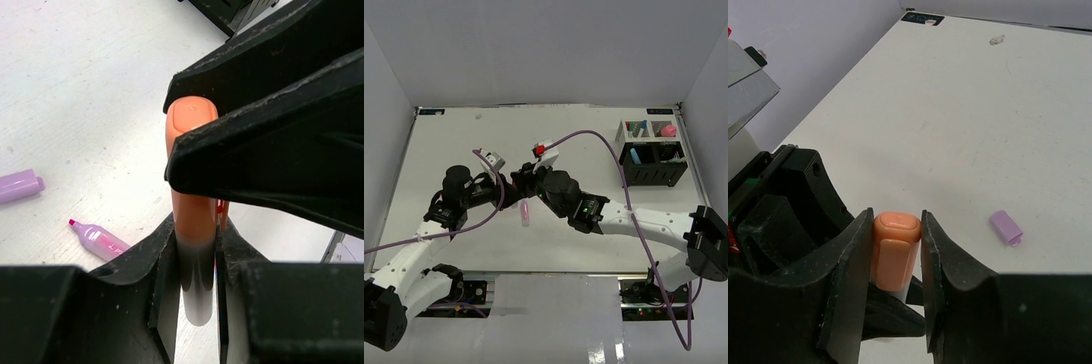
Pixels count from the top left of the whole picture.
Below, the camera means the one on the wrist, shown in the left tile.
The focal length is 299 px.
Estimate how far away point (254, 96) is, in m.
0.088
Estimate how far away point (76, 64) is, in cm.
35.4
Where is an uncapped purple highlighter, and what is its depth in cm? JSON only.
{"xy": [98, 239], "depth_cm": 28.3}
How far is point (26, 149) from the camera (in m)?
0.298
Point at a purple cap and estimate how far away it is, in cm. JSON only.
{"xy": [14, 186], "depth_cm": 26.8}
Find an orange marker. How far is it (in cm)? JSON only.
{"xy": [193, 205], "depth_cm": 9.4}
